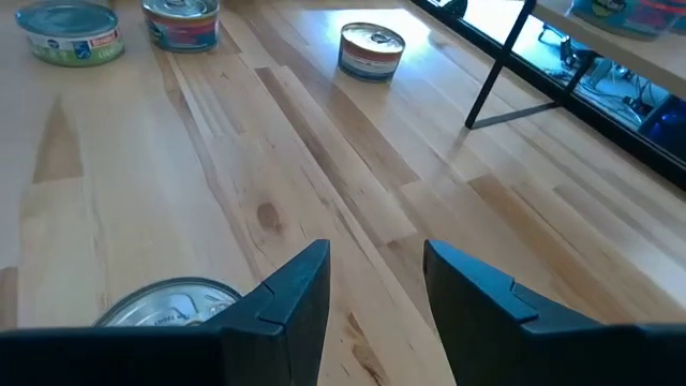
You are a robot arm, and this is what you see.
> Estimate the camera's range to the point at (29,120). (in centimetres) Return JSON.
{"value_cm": 29.3}
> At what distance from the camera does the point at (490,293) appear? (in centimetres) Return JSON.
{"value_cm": 7.0}
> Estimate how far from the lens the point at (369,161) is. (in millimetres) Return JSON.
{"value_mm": 344}
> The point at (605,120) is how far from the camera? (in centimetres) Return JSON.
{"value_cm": 47.5}
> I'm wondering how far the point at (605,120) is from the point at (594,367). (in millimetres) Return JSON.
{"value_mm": 552}
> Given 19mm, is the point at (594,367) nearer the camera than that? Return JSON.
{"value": false}
